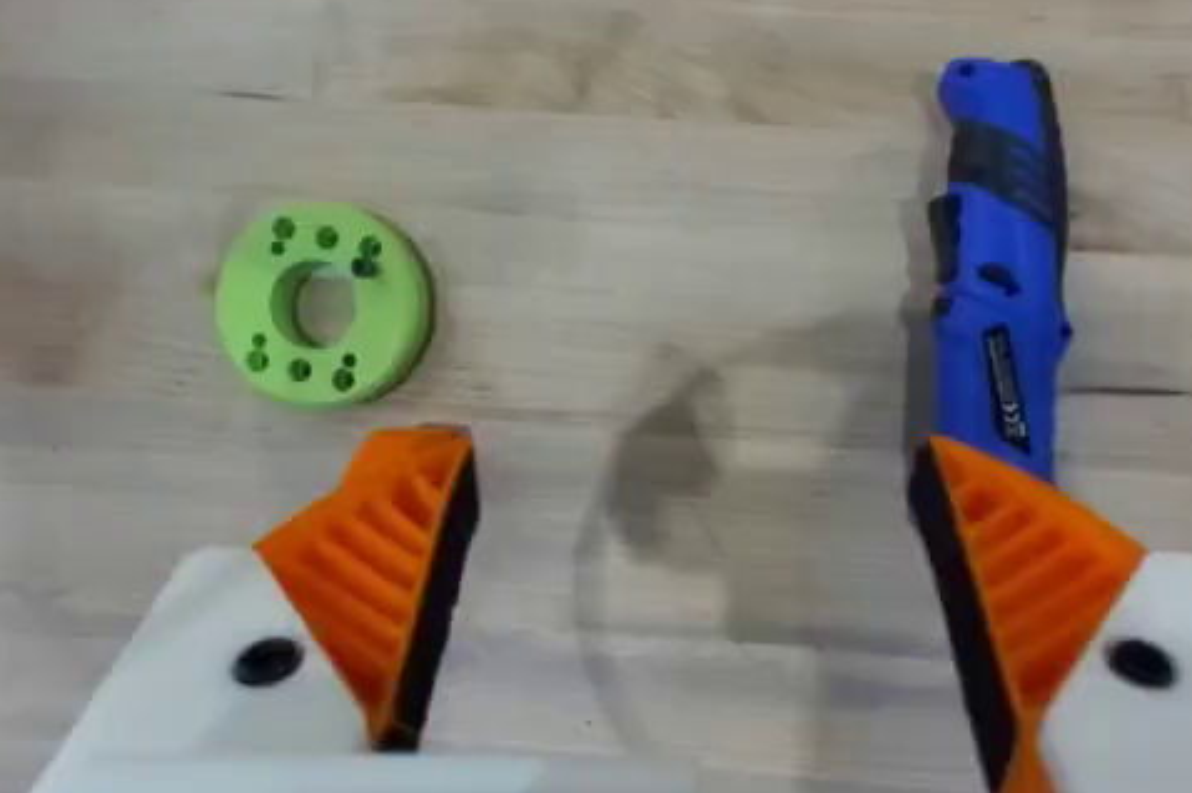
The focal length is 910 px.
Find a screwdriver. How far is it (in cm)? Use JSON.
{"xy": [1001, 260], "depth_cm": 35.4}
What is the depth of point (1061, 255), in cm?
36.0
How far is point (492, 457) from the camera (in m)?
0.41
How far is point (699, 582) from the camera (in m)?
0.40
